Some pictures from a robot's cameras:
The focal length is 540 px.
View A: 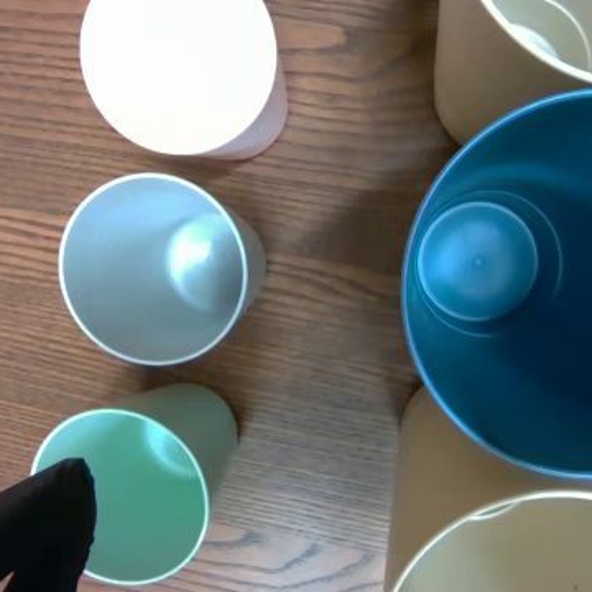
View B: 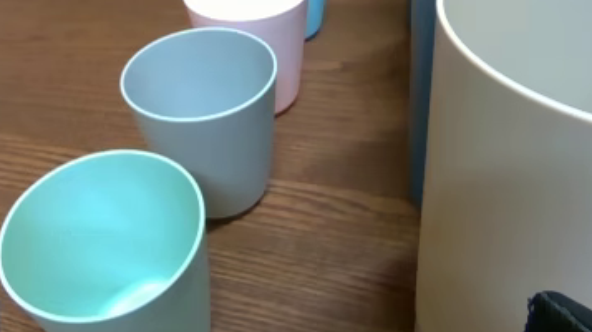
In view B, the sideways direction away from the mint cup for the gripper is right.
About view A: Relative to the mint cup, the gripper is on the right.
